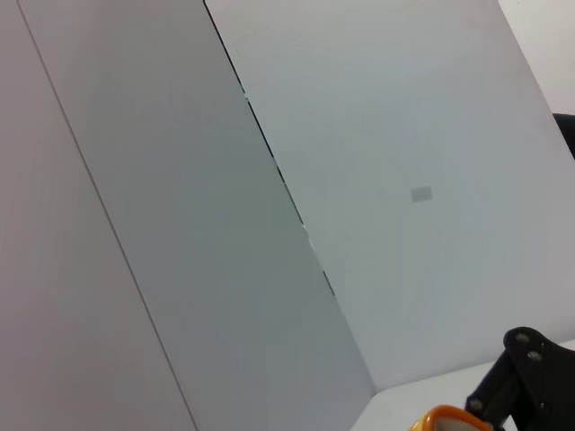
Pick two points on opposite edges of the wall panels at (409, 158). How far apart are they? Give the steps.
Physical size ≈ 40.4 cm
Opposite edges: (298, 208), (543, 99)
Size in pixels = sqrt((543 - 298)^2 + (208 - 99)^2) = 268 px
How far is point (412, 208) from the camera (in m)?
0.864
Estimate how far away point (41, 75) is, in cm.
57.5
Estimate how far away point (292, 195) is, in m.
0.944
